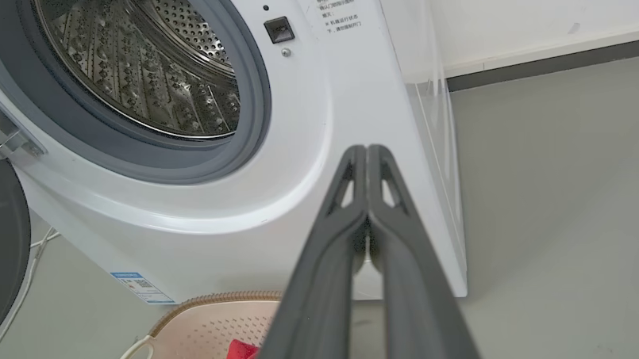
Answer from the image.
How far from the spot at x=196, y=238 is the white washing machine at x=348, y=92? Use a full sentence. Measured in 3D, the distance from the white washing machine at x=348, y=92 to the spot at x=196, y=238 is 0.354 meters.
